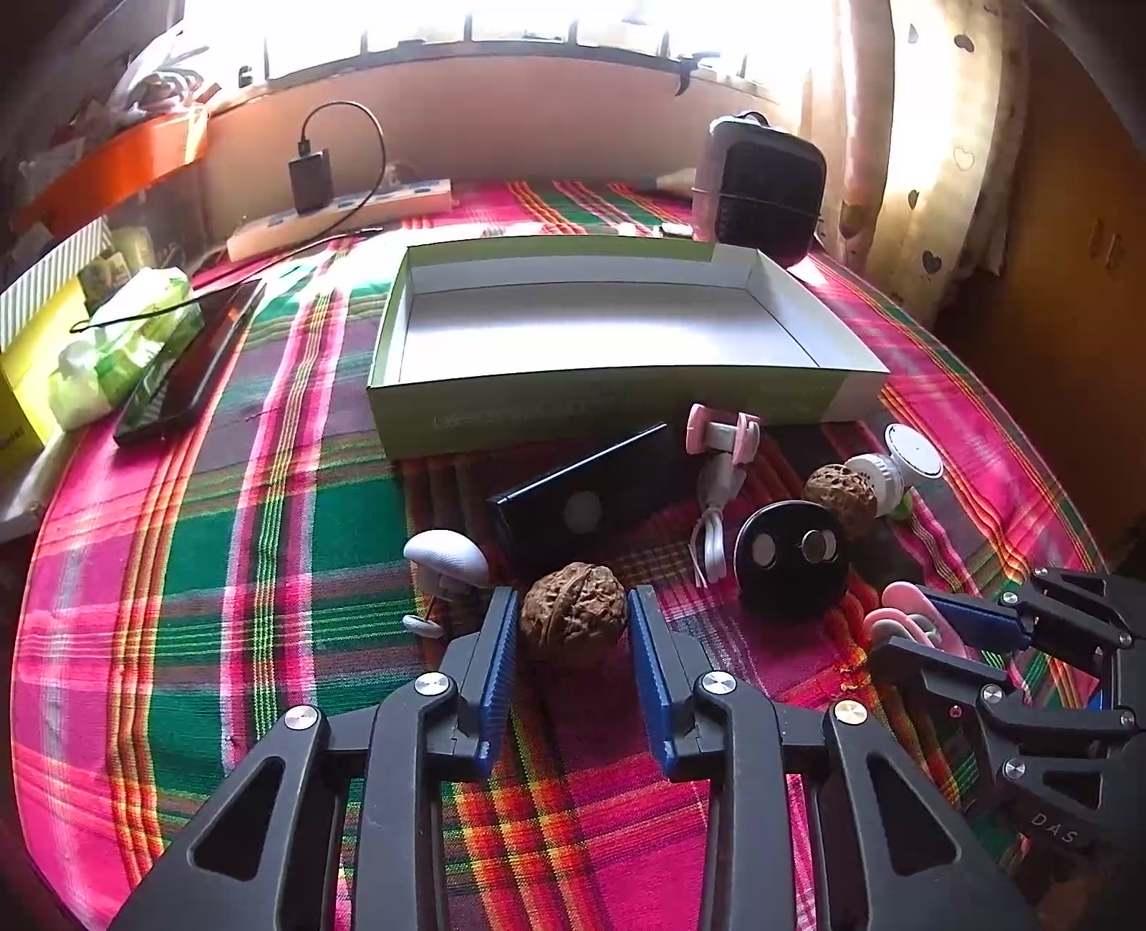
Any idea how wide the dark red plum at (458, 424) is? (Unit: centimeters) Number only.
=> not visible
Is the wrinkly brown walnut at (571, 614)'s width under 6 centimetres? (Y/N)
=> Y
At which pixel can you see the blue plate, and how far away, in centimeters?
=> no blue plate in view
